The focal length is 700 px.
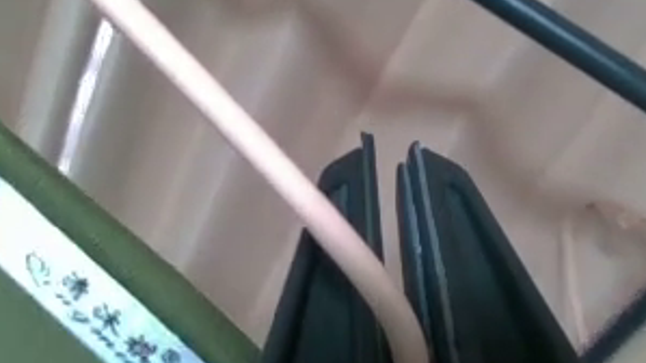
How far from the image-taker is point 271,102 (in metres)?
0.763

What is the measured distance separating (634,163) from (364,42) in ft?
0.939

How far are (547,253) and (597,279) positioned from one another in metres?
0.066

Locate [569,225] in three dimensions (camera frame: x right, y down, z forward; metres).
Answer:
(0.254, 0.046, 0.715)

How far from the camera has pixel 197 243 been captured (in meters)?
0.901

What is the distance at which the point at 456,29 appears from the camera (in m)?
0.662

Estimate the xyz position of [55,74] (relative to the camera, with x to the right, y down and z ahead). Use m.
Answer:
(-0.308, -0.123, 0.818)

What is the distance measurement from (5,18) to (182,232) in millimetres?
320

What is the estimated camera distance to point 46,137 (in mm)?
880

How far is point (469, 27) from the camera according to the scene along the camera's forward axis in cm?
66.0

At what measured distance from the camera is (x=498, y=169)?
2.362 ft

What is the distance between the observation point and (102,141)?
2.823 ft

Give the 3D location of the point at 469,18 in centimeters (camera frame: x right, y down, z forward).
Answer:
(13.8, -15.2, 65.6)

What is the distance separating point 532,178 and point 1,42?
60.7 cm

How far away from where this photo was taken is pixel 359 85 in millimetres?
716

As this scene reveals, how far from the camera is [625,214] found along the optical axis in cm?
70.3

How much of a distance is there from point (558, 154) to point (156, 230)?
0.504 m

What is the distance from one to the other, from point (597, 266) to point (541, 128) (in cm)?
17.7
